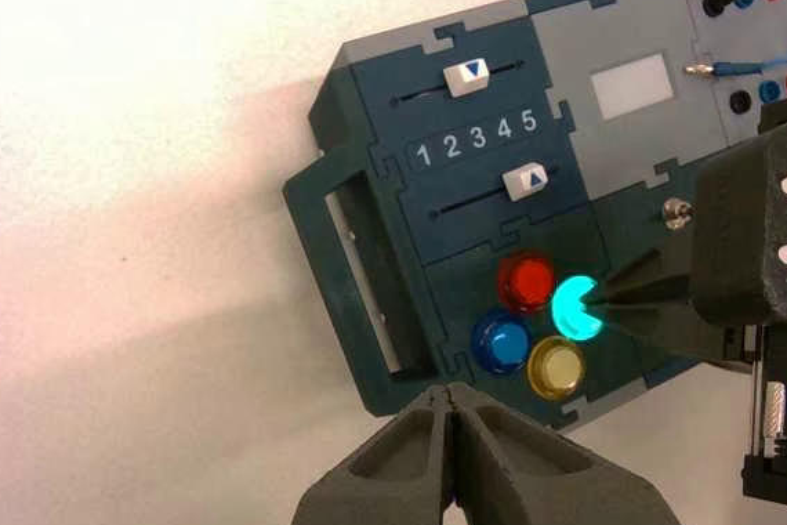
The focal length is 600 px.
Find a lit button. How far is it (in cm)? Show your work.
Location: (575, 311)
Edge pixels: (568, 278), (581, 341)
Size in pixels = √((581 − 568)² + (341 − 278)²) = 64 px
Actual size ≈ 3.4 cm
Distance = focal length × actual size ÷ size in pixels = 600 × 3.4 ÷ 64 = 31.9 cm
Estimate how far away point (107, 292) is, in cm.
31.2
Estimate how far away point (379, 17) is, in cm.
34.0
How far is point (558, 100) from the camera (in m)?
0.31
